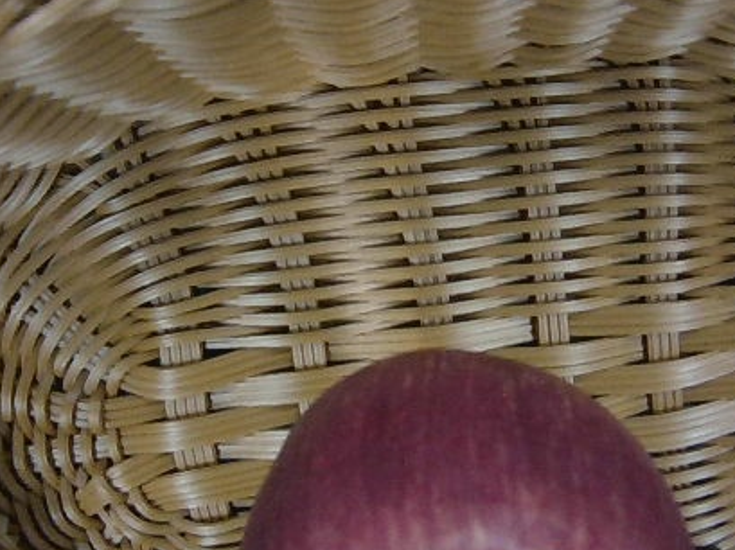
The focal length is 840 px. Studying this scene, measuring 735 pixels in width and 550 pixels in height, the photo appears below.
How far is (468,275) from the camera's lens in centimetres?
21.3

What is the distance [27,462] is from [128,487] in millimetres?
27

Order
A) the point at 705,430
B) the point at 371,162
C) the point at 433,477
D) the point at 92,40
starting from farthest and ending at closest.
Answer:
the point at 705,430
the point at 371,162
the point at 92,40
the point at 433,477

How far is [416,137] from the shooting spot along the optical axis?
7.99 inches

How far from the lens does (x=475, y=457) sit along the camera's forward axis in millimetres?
123

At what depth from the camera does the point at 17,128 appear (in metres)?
0.172

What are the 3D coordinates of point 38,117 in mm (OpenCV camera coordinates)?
(-68, -32, 174)

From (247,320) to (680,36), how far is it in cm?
12.4

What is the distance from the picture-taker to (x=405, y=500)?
0.119 meters

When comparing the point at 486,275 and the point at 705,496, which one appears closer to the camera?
the point at 486,275

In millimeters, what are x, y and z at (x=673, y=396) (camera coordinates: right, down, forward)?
(84, 33, 226)

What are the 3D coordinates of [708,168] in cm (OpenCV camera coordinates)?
(8.7, -2.7, 21.2)

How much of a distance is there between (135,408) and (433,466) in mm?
118

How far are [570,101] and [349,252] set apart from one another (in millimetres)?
67

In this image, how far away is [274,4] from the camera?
0.518 feet

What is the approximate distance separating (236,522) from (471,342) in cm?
8.0

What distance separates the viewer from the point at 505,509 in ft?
0.382

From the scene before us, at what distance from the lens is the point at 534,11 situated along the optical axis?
0.580ft

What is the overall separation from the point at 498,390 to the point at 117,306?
11.2 cm

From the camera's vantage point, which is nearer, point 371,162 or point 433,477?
point 433,477

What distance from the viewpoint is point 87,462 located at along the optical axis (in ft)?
0.721

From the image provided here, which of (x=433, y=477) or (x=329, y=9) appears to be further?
(x=329, y=9)

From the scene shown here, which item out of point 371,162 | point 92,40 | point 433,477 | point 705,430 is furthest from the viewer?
point 705,430
